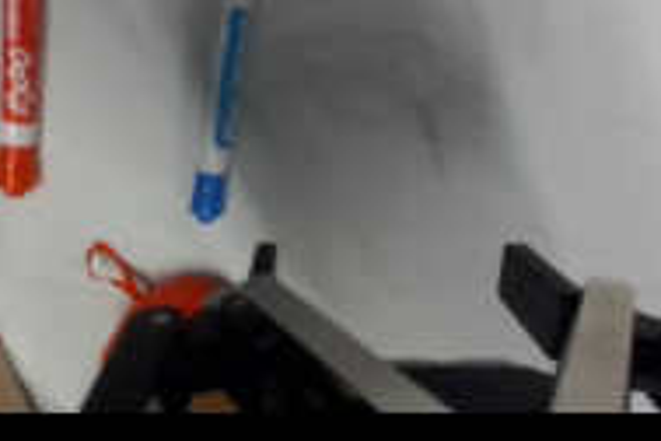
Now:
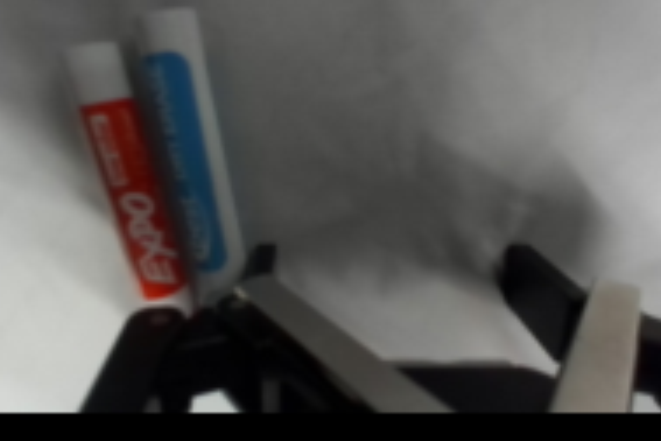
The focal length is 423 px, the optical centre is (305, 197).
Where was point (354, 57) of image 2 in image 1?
[174, 33]
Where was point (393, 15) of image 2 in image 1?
[202, 19]
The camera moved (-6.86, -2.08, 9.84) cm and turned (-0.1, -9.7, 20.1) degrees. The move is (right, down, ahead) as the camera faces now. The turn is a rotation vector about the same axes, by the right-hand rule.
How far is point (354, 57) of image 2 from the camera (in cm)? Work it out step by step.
In image 1: (174, 33)
Lens distortion: small
Without the rotation = (174, 33) rotated by (0.1, 9.7, -20.1) degrees = (202, 80)
Parallax in x = 202 - 354 = -152 px
Pixels from centre = 202 - 305 = -103 px
Depth = (focal length * move right - pixels from centre * move ahead) / parallax = (423 * (-6.86) - (-103) * 9.84) / (-152) = (-2901.78 - (-1013.52)) / (-152) = -1888.26 / (-152) = 12.4 cm
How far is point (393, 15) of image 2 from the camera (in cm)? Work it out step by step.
In image 1: (202, 19)
Lens distortion: small
Without the rotation = (202, 19) rotated by (0.1, 9.7, -20.1) degrees = (222, 57)
Parallax in x = 222 - 393 = -171 px
Pixels from centre = 222 - 305 = -83 px
Depth = (focal length * move right - pixels from centre * move ahead) / parallax = (423 * (-6.86) - (-83) * 9.84) / (-171) = (-2901.78 - (-816.72)) / (-171) = -2085.06 / (-171) = 12.2 cm
